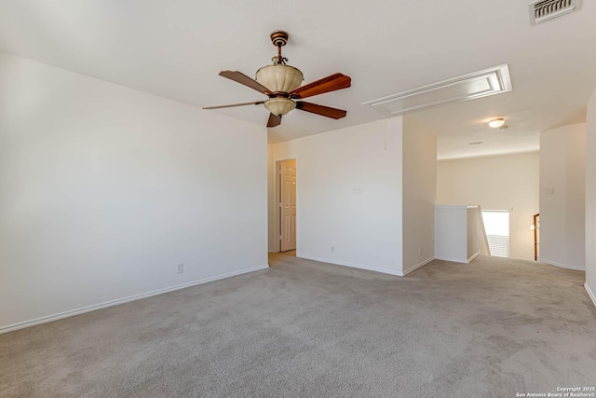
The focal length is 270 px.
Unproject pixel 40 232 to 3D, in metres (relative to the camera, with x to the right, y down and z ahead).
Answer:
(-2.58, 0.34, 2.69)

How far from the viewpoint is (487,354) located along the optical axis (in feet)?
6.88

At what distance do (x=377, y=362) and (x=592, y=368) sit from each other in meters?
1.50

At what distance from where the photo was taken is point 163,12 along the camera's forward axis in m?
1.98

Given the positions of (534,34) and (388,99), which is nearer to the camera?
(534,34)

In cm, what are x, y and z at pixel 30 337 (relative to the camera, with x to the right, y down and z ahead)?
(-239, 124, 240)

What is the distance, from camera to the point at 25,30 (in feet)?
7.21

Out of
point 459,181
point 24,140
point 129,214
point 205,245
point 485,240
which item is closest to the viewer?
point 24,140

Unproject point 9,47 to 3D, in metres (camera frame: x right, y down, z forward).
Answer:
(-2.62, -1.38, 2.44)

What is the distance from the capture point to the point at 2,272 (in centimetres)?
251

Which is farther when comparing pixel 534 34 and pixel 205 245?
pixel 205 245

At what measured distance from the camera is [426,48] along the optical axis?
241cm

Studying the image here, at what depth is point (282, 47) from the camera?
2359mm

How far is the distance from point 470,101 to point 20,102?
5143 millimetres

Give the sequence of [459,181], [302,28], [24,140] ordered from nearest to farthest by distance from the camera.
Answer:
[302,28] < [24,140] < [459,181]

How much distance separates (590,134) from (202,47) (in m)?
4.66

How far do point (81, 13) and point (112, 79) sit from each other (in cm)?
116

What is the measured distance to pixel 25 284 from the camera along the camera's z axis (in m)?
2.62

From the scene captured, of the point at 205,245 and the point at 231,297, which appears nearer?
the point at 231,297

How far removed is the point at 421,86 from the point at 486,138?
3653 mm

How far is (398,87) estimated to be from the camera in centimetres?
322

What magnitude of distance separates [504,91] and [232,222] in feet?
13.6

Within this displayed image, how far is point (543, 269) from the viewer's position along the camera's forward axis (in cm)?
464
